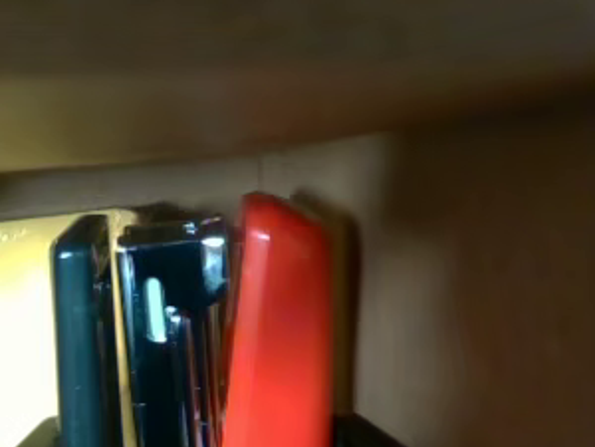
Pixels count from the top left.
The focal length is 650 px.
depth to the spot at 143,388 (inches) ... 2.8
depth to the spot at 171,344 (inches) ... 2.9
depth to the spot at 264,382 (inches) ... 2.9
